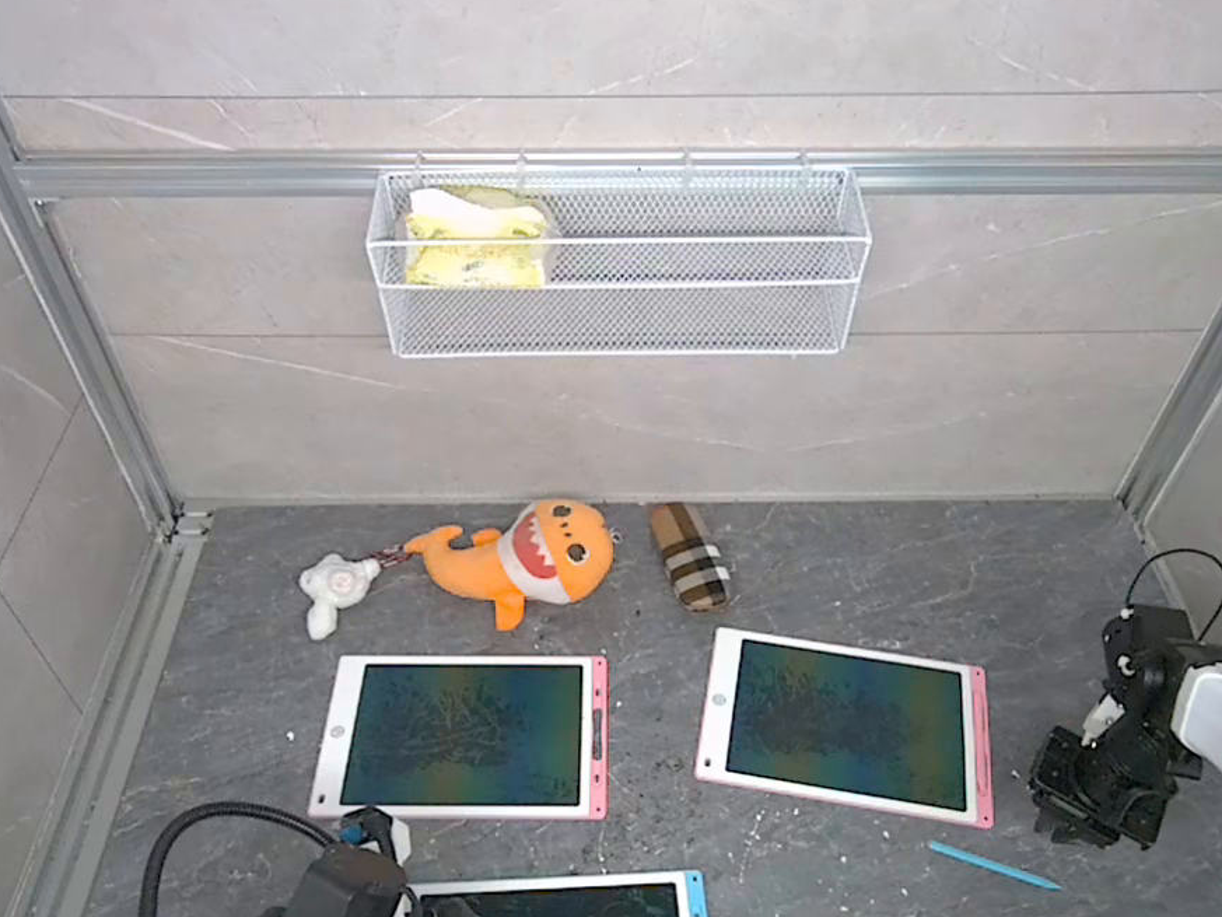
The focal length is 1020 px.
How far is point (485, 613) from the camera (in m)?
1.117
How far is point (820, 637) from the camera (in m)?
1.109
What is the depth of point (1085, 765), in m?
0.808
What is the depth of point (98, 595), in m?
1.182
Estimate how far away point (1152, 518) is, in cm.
125.6
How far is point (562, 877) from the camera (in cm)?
93.5
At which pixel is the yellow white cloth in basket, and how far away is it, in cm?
(468, 238), 88.6 cm
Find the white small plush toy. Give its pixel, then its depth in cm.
(332, 583), 109.9 cm
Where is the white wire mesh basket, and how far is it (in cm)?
(524, 258), 88.1 cm
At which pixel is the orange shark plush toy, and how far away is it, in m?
(557, 552), 1.073 m
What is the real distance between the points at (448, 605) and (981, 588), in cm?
60.0
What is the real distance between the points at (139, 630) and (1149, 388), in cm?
117.1
